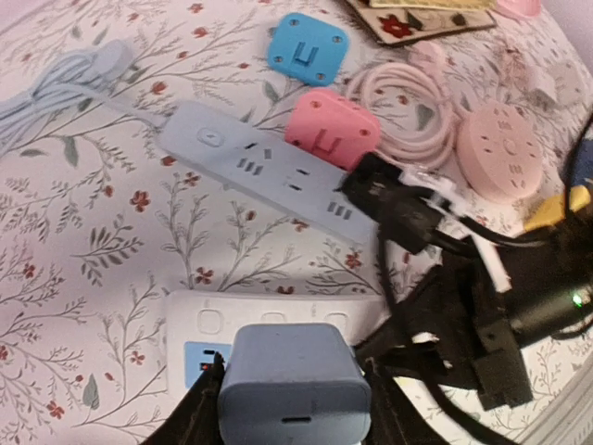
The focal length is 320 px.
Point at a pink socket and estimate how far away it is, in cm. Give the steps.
Position in the image: (330, 125)
Edges: (294, 108), (375, 148)
Size in pixels = sqrt((375 - 294)**2 + (148 - 108)**2) = 90 px
Physical size ~ 6.5 cm
Depth = focal length * physical size / size in pixels = 320 * 6.5 / 90 = 23.1 cm
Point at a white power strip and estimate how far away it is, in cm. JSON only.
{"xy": [244, 157], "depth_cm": 21.9}
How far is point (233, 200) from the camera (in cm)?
24.0
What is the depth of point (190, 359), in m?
0.187
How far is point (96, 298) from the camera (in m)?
0.213
